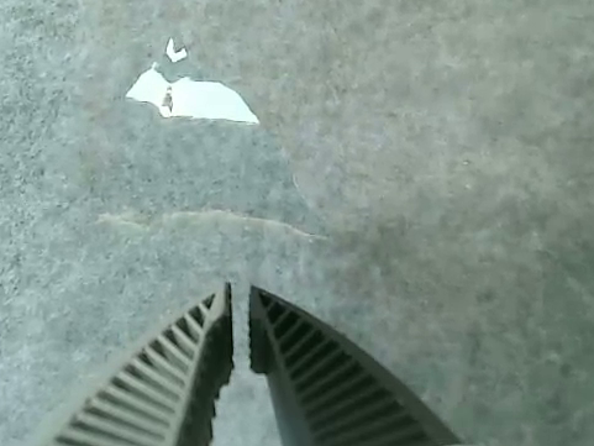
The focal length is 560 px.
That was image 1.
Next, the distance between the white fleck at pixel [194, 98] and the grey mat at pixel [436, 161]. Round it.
~9 cm
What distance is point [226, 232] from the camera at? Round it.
~18 cm
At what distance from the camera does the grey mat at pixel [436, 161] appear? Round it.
~17 cm
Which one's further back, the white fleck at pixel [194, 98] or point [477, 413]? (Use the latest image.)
the white fleck at pixel [194, 98]
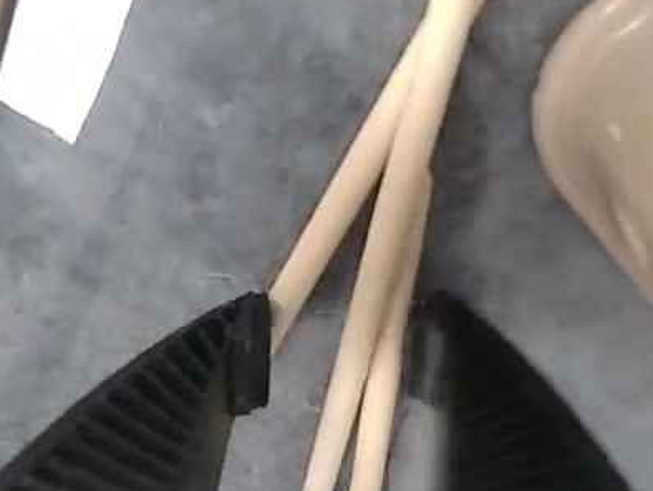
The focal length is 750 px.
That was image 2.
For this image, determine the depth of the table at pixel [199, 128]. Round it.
~11 cm
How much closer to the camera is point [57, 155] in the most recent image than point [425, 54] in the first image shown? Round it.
7 cm
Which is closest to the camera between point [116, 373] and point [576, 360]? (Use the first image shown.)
point [116, 373]
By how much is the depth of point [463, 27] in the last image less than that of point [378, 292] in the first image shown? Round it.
7 cm
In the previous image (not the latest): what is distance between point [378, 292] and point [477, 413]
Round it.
~4 cm
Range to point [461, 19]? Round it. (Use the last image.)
~10 cm
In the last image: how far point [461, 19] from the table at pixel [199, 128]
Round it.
~4 cm
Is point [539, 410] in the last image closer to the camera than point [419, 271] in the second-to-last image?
yes
